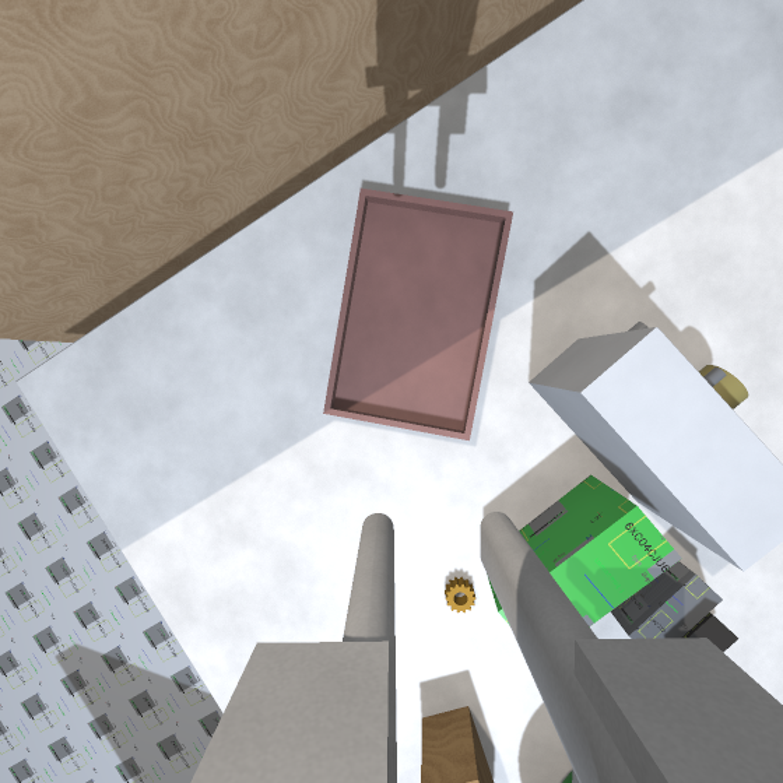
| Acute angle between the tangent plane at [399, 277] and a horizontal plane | 0 deg |
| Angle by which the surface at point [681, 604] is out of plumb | 90 deg |
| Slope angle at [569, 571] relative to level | 0 deg |
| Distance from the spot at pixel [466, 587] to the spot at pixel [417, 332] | 26.0cm |
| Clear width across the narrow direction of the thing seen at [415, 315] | 13.3cm |
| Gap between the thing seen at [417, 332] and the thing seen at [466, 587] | 14.6cm |
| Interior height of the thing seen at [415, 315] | 1.8cm |
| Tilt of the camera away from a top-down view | 6 deg |
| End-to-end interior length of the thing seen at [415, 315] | 20.5cm |
